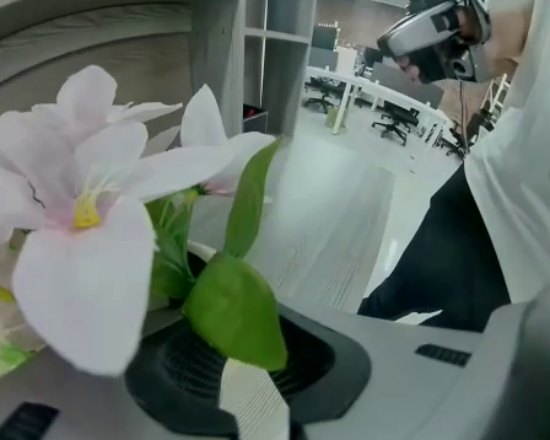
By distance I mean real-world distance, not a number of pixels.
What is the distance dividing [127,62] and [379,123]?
355.3 cm

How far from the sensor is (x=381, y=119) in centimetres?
315.7

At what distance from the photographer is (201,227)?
29.5 centimetres

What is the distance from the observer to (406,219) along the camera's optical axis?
1.473 metres

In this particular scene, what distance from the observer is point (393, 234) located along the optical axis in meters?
1.341

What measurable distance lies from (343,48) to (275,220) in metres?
2.435

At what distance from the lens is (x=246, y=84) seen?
0.442m

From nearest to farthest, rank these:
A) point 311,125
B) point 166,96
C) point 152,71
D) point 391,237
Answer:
point 152,71 → point 166,96 → point 391,237 → point 311,125

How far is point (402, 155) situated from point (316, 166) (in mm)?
2567

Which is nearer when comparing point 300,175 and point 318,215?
point 318,215

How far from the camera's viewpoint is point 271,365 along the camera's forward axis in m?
0.070

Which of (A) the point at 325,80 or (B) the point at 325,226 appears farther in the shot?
(A) the point at 325,80

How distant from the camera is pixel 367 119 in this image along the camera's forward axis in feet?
9.865

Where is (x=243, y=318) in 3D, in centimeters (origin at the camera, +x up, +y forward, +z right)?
(-4.1, 7.2, -1.2)

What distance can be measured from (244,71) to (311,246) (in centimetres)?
47.7

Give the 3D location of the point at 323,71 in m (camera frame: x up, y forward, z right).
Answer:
(1.718, 1.812, 0.640)

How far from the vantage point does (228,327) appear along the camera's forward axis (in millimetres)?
70

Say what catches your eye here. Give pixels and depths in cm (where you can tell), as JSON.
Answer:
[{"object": "flowers", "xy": [82, 220]}, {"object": "green leaf", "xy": [235, 311], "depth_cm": 7.2}]
